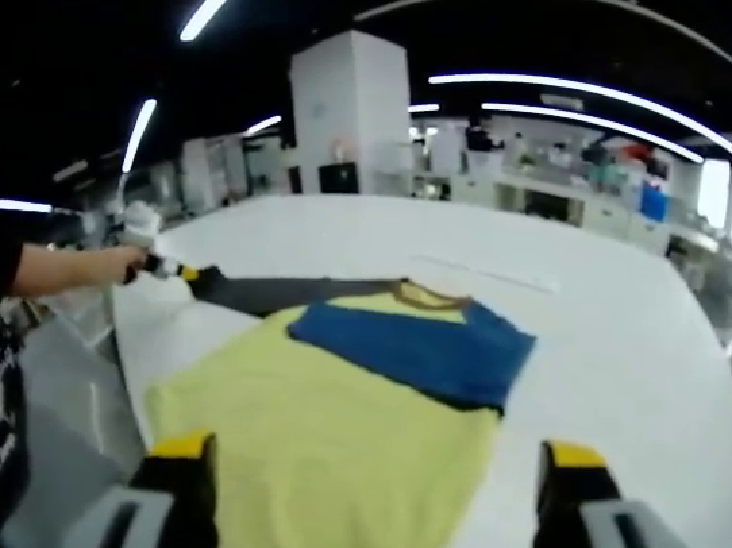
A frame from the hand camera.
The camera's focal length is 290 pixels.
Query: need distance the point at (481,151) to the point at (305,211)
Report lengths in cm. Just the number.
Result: 182.9
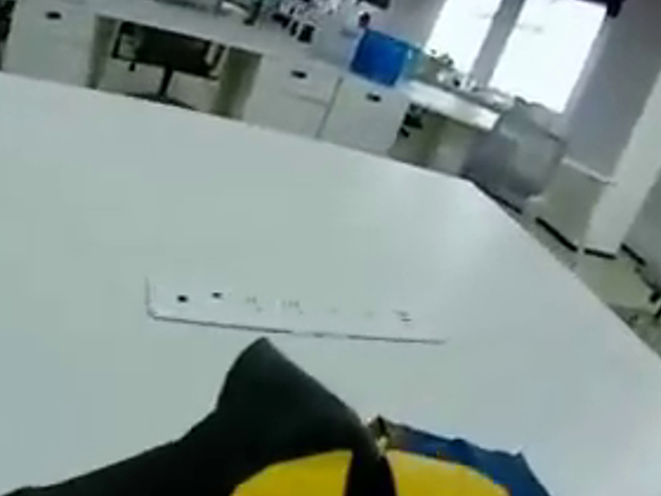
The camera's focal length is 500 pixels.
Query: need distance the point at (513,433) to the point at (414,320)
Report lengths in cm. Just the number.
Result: 16.6
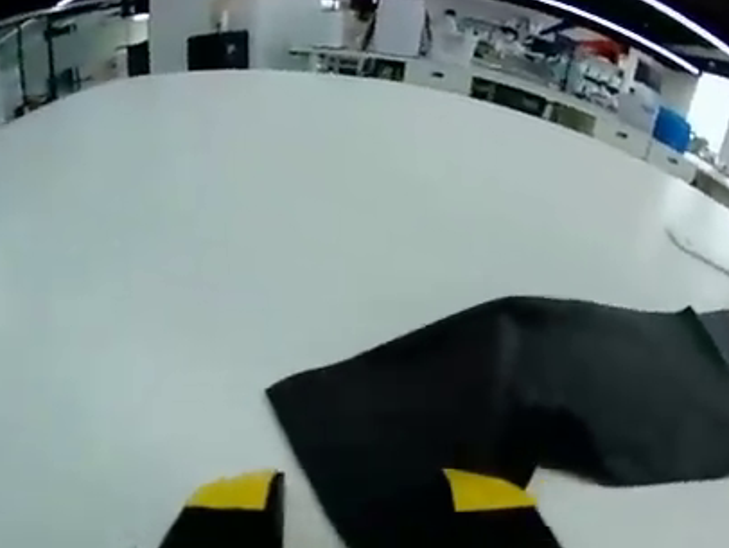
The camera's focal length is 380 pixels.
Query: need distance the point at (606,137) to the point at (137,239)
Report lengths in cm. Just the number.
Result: 247.1
